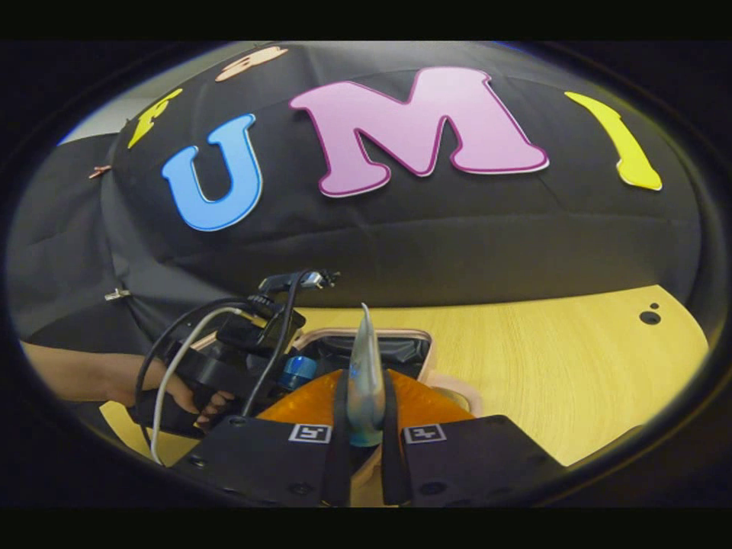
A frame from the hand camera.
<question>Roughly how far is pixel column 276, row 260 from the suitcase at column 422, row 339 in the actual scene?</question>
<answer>About 36.3 centimetres</answer>
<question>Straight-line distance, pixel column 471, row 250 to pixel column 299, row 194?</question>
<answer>About 32.1 centimetres</answer>
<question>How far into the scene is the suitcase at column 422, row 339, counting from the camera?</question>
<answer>About 30.7 centimetres</answer>
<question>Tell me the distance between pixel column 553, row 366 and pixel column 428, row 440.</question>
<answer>About 31.0 centimetres</answer>
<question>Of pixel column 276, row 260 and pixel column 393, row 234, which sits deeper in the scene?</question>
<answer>Pixel column 276, row 260</answer>
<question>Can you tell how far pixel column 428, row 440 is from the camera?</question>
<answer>About 6.0 centimetres</answer>
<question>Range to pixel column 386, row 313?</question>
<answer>About 50.0 centimetres</answer>
